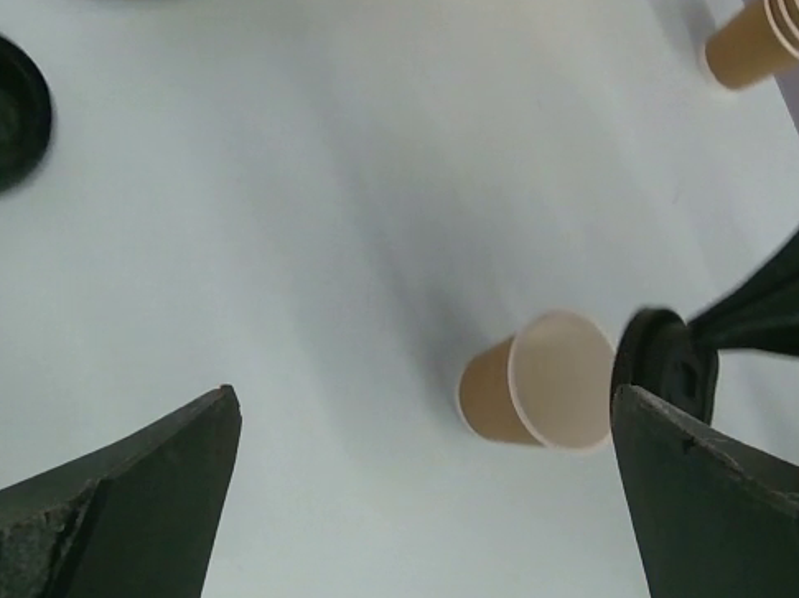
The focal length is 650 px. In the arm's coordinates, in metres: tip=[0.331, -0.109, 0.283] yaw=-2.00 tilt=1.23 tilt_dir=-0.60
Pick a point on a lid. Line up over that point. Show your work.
Lid: at (658, 374)
Spot straight below the gripper: (238, 481)
Gap right in the image ≈ 0.159 m
Gap up in the image ≈ 0.041 m
Image right, in the arm's axes = (cos(yaw), sin(yaw)) = (cos(-2.00), sin(-2.00)) = (-0.416, -0.909)
Image up, in the arm's axes = (-sin(yaw), cos(yaw)) = (0.909, -0.416)
Move = gap right · image right + gap up · image up = 0.159 · (-0.416, -0.909) + 0.041 · (0.909, -0.416) = (-0.029, -0.162) m
Goal = tip + move = (0.331, -0.109) + (-0.029, -0.162) = (0.302, -0.271) m
Distance to move = √((-0.029)² + (-0.162)²) = 0.165 m
Lined up before the move (within 0.02 m)? 0.165 ≥ 0.02, so no
